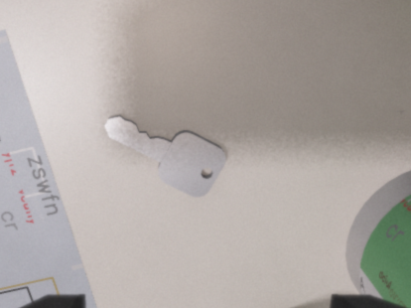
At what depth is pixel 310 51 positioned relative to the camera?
0.587 ft

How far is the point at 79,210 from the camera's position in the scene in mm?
188

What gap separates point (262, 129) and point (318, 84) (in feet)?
0.076

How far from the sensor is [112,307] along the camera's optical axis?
200 millimetres

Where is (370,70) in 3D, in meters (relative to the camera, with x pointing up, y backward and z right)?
(0.027, -0.182, 0.054)

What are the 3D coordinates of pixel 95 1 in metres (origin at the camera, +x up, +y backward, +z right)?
(0.047, -0.168, -0.034)

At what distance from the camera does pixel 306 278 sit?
0.666ft

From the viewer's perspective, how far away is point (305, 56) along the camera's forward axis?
0.588 ft

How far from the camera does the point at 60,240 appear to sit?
19.0 centimetres

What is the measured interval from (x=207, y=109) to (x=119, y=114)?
29 millimetres

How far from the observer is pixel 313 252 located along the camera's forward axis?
0.657 ft

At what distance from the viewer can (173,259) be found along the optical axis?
0.196m

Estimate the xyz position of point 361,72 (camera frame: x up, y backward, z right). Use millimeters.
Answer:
(27, -182, 51)

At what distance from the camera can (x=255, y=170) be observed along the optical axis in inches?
7.44
